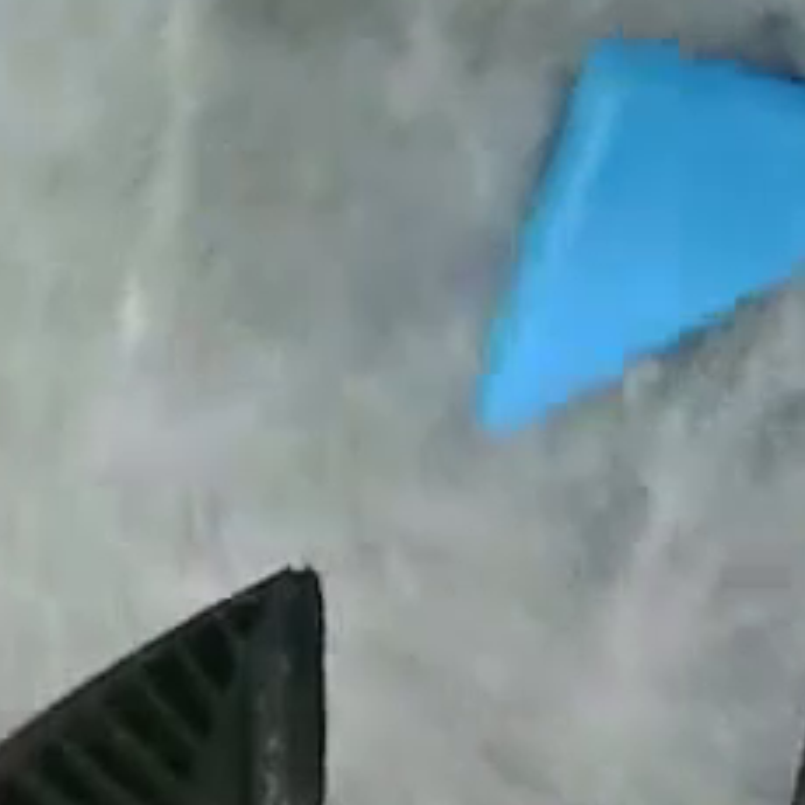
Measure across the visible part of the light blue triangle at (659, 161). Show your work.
Actual size ≈ 2.4 cm
Edges: (597, 43), (734, 303)
Size in the image = √((734 - 597)² + (303 - 43)²) = 294 px
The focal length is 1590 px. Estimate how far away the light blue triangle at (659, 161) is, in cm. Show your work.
Depth = focal length · actual size / size in the image = 1590 · 2.4 / 294 = 13.0 cm
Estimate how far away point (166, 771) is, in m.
0.105
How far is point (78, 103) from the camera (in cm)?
14.3
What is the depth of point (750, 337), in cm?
14.4
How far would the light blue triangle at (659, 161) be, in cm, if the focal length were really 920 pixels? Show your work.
Depth = focal length · actual size / size in the image = 920 · 2.4 / 294 = 7.5 cm
